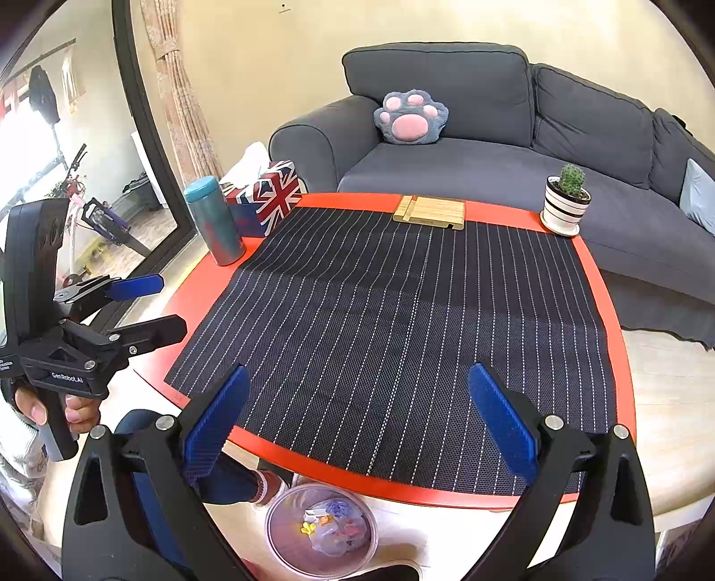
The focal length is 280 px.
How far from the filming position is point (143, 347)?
0.119 m

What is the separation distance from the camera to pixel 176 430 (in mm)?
61

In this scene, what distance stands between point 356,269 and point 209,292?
25.1cm

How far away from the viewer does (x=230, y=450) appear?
25.14 inches

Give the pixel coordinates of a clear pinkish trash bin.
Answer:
(279, 510)

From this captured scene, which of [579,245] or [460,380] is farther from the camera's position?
[579,245]

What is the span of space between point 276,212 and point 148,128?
132.3 cm

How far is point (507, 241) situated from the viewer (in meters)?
0.416

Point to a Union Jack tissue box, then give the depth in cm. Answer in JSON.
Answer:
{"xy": [268, 197], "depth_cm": 49.0}

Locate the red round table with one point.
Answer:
[600,288]

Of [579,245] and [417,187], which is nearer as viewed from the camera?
[579,245]

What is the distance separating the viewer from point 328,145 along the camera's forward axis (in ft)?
2.272

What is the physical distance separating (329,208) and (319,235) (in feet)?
0.331

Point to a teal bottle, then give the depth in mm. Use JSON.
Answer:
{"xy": [215, 219], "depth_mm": 405}

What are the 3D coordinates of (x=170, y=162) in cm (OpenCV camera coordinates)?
(-106.5, -72.4, 117.9)

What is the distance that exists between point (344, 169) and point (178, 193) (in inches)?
46.65

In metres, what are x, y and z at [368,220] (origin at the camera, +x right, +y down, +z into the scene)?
(0.021, -0.128, 0.500)

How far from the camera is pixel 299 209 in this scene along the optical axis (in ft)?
1.858

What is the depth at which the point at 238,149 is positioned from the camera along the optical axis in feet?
3.982

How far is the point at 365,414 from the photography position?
25.6cm

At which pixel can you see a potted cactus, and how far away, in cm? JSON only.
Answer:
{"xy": [565, 201], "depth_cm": 35.5}

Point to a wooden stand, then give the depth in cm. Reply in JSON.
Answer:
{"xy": [429, 212], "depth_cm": 47.1}

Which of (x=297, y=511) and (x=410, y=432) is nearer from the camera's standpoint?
(x=410, y=432)
